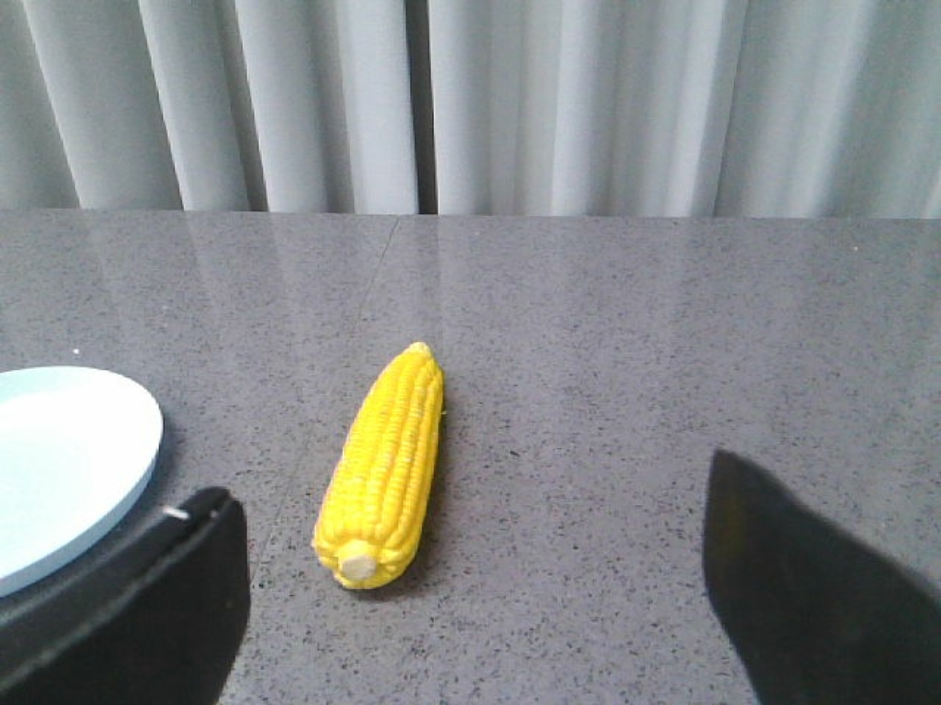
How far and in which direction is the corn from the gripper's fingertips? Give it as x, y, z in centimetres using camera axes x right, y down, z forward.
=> (-4.5, 5.4, 19.8)
